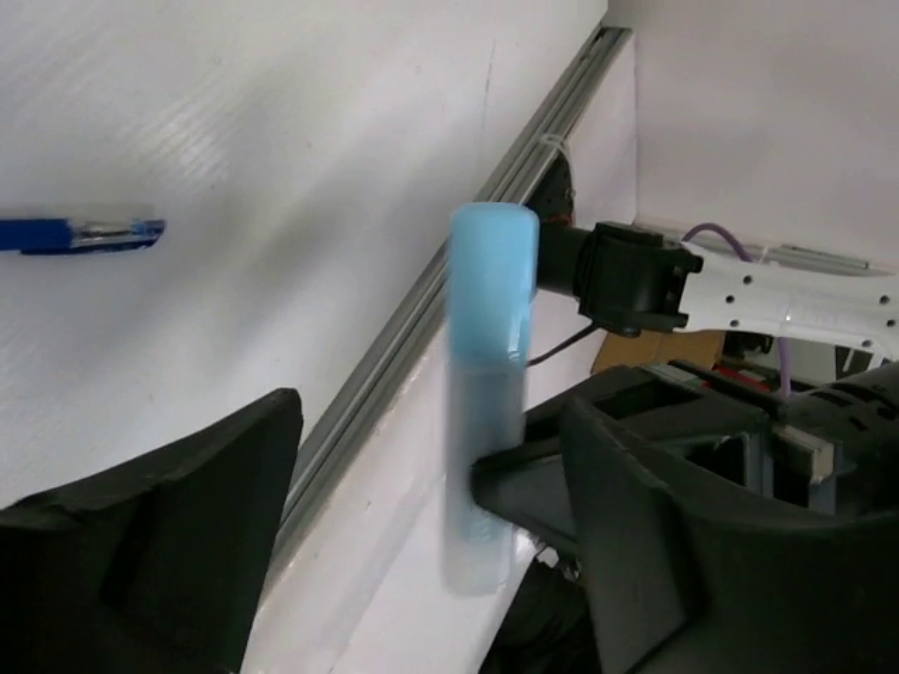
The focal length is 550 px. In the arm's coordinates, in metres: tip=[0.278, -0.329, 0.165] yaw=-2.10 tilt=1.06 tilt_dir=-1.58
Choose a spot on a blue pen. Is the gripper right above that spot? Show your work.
Blue pen: at (35, 235)
Spot straight below the gripper: (123, 295)
Error right in the picture ≈ -0.026 m
Error up in the picture ≈ 0.031 m
Picture right, in the arm's axes = (cos(yaw), sin(yaw)) = (cos(-2.10), sin(-2.10)) = (-0.505, -0.863)
Picture up, in the arm's axes = (-sin(yaw), cos(yaw)) = (0.863, -0.505)
Move = error right · picture right + error up · picture up = -0.026 · (-0.505, -0.863) + 0.031 · (0.863, -0.505) = (0.040, 0.007) m
New position = tip + move = (0.278, -0.329) + (0.040, 0.007) = (0.318, -0.322) m
Distance to move = √(0.040² + 0.007²) = 0.041 m
Lined up (within 0.02 m)? 0.041 ≥ 0.02, so no
